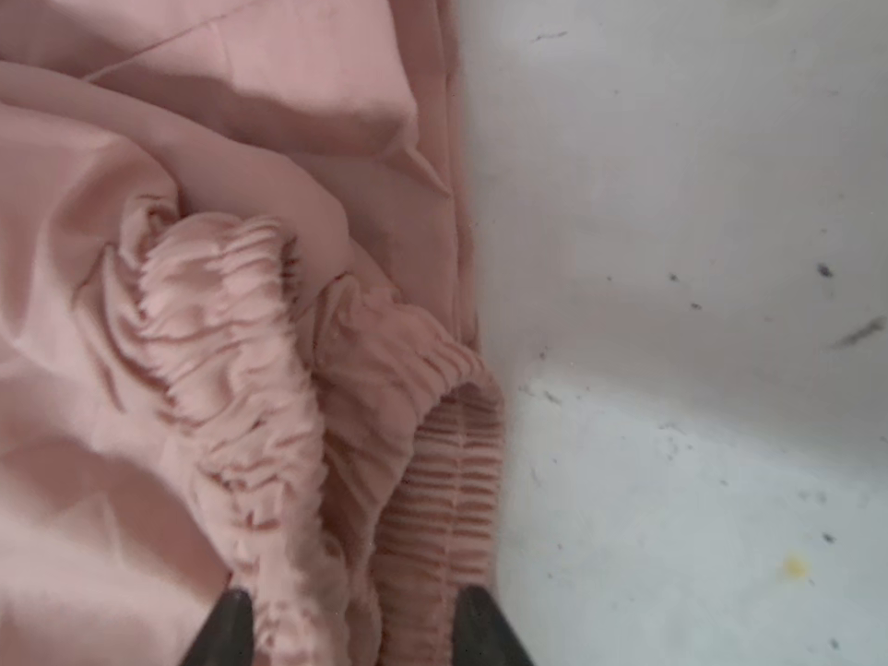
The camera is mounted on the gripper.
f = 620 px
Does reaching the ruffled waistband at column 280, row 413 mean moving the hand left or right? left
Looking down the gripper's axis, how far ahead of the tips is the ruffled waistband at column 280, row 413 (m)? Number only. 0.034
